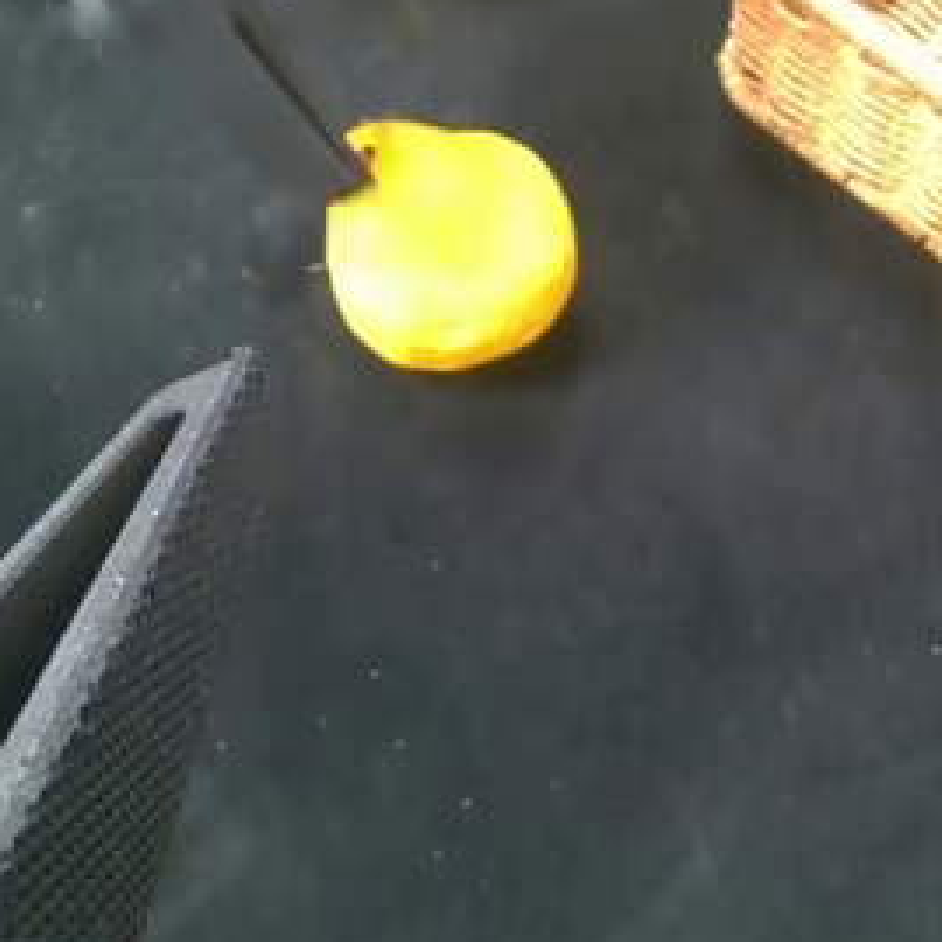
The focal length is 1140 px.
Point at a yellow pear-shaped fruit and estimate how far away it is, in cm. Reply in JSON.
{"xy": [446, 243], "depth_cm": 32.1}
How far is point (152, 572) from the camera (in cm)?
9.5
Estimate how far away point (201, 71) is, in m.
0.25
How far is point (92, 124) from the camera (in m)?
0.40
